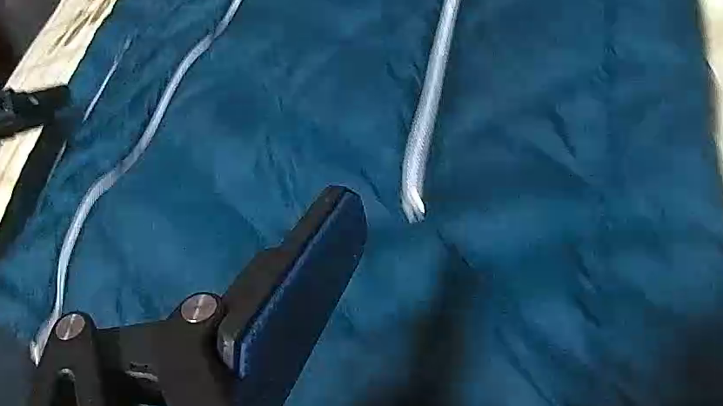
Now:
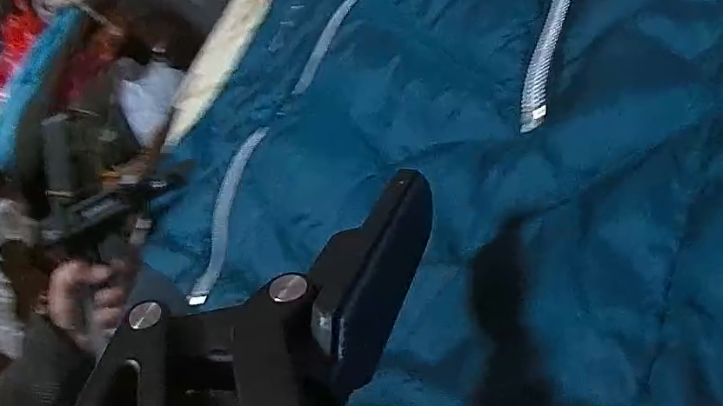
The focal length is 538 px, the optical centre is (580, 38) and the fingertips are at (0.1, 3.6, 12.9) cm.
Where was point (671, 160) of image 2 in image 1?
[569, 260]
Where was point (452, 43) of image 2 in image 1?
[321, 118]
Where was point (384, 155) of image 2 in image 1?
[255, 227]
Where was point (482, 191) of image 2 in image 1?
[372, 272]
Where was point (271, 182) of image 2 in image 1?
[125, 241]
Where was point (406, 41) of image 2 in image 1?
[270, 108]
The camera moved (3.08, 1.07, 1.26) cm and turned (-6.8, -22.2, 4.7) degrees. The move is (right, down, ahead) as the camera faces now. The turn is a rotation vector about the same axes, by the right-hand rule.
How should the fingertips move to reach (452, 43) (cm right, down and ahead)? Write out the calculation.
In image 1: (321, 118)
Lens distortion: too large to triangulate
Estimated depth ≈ 21.1 cm
Right of the camera = (x - centre x) · depth / focal length = (452 - 580) · 21.1 / 538 = -5.0 cm
Down from the camera = (y - centre y) · depth / focal length = (43 - 38) · 21.1 / 538 = 0.2 cm
From the fingertips = (right, down, depth) - fingertips = (-5.0, 0.2, 21.1) - (0.1, 3.6, 12.9) = (-5.1, -3.4, 8.2) cm
Between the fingers? no
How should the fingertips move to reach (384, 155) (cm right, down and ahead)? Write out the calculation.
In image 1: (255, 227)
Lens distortion: too large to triangulate
Estimated depth ≈ 18.0 cm
Right of the camera ≈ -7.0 cm
Down from the camera ≈ 4.2 cm
From the fingertips = (right, down, depth) - fingertips = (-7.0, 4.2, 18.0) - (0.1, 3.6, 12.9) = (-7.1, 0.6, 5.1) cm
Between the fingers? no
